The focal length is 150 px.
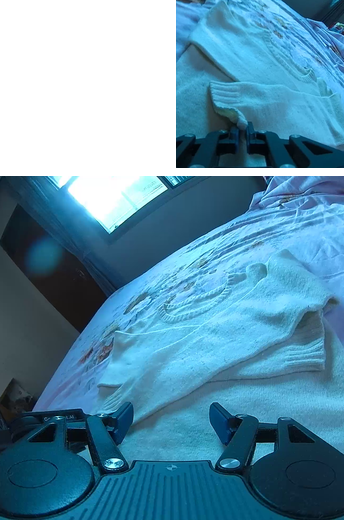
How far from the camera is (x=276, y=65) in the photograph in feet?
0.956

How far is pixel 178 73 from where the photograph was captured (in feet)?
0.496

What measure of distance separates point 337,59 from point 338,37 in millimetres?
228

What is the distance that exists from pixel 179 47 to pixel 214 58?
5.3 centimetres

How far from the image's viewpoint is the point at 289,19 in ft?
2.237

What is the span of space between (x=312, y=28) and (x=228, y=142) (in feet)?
3.796

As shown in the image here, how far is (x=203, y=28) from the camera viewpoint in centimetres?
21.8

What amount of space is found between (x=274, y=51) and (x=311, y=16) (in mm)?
1735

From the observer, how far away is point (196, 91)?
0.499ft

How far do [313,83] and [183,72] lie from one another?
1.044 feet

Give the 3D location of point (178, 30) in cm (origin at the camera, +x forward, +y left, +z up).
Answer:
(20.0, 12.2, 8.4)

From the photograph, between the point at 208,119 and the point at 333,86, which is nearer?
the point at 208,119

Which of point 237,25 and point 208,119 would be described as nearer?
point 208,119

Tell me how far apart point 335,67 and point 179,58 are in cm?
73.3

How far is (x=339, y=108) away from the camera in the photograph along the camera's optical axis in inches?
13.85

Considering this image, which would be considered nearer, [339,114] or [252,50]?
[252,50]

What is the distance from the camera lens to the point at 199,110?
14.3 centimetres

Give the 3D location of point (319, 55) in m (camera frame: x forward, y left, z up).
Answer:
(0.605, -0.254, 0.120)

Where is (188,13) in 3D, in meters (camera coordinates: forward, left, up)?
(0.238, 0.129, 0.133)

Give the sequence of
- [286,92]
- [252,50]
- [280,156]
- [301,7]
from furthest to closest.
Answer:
1. [301,7]
2. [252,50]
3. [286,92]
4. [280,156]

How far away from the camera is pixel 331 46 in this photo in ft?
2.885

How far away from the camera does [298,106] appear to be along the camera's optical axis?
239 millimetres

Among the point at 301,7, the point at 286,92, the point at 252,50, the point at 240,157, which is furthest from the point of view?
the point at 301,7
